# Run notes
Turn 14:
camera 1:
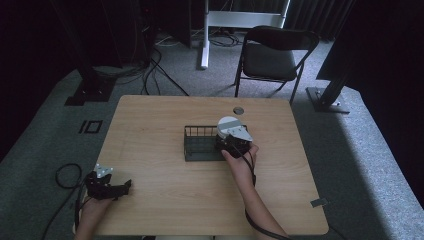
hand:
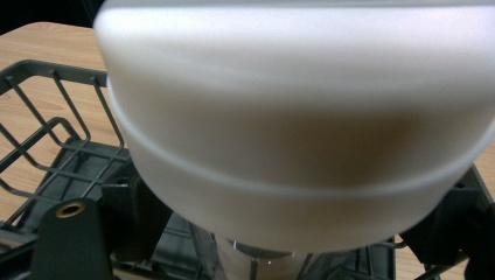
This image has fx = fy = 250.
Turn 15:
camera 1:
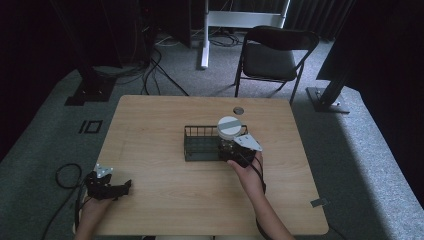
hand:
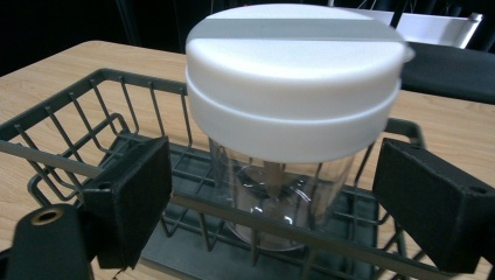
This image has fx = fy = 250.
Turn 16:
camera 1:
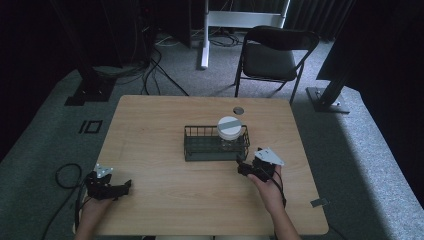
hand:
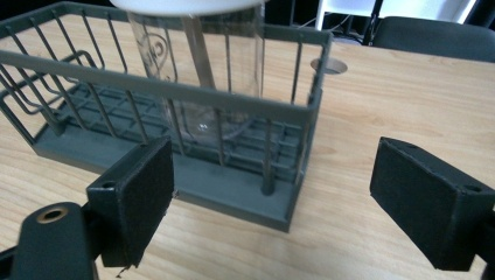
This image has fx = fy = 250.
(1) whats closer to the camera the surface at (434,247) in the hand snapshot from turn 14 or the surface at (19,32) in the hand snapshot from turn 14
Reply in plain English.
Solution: Weighing the surface at (434,247) in the hand snapshot from turn 14 against the surface at (19,32) in the hand snapshot from turn 14 for camera distance, the nearer is the surface at (434,247) in the hand snapshot from turn 14.
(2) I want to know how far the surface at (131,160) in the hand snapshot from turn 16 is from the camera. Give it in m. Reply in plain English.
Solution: The distance from the camera to the surface at (131,160) in the hand snapshot from turn 16 comes out to 0.075 meters.
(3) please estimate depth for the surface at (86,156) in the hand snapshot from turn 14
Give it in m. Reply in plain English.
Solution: The image puts the surface at (86,156) in the hand snapshot from turn 14 at a depth of 0.179 meters.
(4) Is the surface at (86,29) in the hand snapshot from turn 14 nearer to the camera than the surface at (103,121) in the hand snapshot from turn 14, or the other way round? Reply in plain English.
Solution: Of the surface at (103,121) in the hand snapshot from turn 14 and the surface at (86,29) in the hand snapshot from turn 14, nearest the camera position is the surface at (103,121) in the hand snapshot from turn 14.
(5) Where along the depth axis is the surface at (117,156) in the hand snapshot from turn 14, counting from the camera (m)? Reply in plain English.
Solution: The distance from the camera to the surface at (117,156) in the hand snapshot from turn 14 is 0.182 meters.
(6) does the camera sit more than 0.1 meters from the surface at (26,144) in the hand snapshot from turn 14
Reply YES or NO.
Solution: YES.
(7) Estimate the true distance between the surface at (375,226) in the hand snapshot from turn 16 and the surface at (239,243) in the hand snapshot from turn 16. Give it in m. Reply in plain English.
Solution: From the surface at (375,226) in the hand snapshot from turn 16 to the surface at (239,243) in the hand snapshot from turn 16 it is 0.097 meters.
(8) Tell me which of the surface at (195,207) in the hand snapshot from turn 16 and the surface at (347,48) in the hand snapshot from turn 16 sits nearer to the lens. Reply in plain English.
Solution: Between the surface at (347,48) in the hand snapshot from turn 16 and the surface at (195,207) in the hand snapshot from turn 16, the nearer to the camera turns out to be the surface at (195,207) in the hand snapshot from turn 16.
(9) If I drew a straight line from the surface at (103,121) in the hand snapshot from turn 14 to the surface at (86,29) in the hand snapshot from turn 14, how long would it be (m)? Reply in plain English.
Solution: As the crow flies, the surface at (103,121) in the hand snapshot from turn 14 to the surface at (86,29) in the hand snapshot from turn 14 is 0.259 meters.
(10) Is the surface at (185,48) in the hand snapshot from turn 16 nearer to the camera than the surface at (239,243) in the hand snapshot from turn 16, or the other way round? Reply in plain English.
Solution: Checking the surface at (239,243) in the hand snapshot from turn 16 against the surface at (185,48) in the hand snapshot from turn 16, the one with less depth is the surface at (185,48) in the hand snapshot from turn 16.
